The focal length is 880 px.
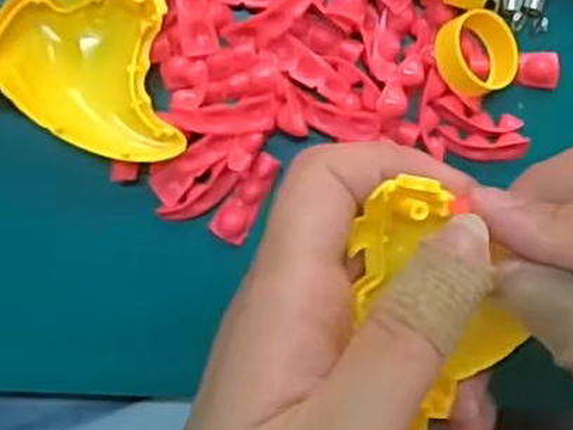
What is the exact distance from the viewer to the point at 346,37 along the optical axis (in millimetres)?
271

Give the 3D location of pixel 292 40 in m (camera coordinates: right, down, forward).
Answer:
(0.002, -0.054, 0.273)

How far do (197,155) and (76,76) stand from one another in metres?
0.042

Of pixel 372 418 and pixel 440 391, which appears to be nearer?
pixel 372 418

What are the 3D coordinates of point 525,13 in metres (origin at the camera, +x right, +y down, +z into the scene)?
(0.077, -0.065, 0.273)

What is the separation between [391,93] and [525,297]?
0.089 m

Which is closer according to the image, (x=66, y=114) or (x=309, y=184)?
(x=309, y=184)

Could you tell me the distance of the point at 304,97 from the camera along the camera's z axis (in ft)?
0.900

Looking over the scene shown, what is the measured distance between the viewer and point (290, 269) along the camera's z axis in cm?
21.3

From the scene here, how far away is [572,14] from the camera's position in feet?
0.904

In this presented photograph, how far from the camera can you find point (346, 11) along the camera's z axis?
26.8 cm

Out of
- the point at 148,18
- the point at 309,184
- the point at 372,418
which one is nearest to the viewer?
the point at 372,418

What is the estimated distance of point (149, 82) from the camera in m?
0.272

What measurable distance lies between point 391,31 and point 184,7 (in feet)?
0.209

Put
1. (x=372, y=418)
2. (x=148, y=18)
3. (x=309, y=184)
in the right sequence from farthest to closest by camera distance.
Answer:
(x=148, y=18)
(x=309, y=184)
(x=372, y=418)

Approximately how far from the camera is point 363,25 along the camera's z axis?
27.1 centimetres

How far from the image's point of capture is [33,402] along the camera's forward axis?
447 millimetres

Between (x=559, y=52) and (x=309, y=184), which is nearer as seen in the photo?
(x=309, y=184)

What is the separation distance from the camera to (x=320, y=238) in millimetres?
217

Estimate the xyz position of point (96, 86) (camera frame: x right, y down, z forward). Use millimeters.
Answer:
(-56, -39, 274)

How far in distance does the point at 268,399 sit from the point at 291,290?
26 millimetres

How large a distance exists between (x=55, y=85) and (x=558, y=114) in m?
0.157

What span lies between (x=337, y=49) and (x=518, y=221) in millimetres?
96
